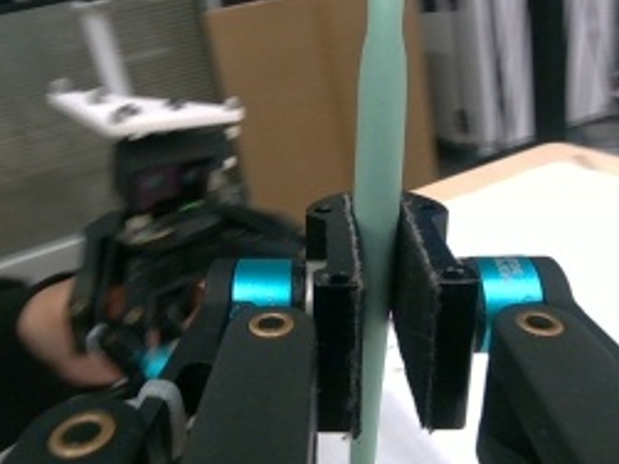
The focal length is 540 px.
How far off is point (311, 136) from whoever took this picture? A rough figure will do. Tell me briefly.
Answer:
It's roughly 6 feet from the lens.
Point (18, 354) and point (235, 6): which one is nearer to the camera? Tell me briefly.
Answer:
Closer: point (18, 354)
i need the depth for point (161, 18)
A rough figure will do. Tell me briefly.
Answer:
7 feet or so.
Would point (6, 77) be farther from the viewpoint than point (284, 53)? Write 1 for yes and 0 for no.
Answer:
1
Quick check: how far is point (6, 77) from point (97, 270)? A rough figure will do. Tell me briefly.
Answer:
It comes to 8 feet.
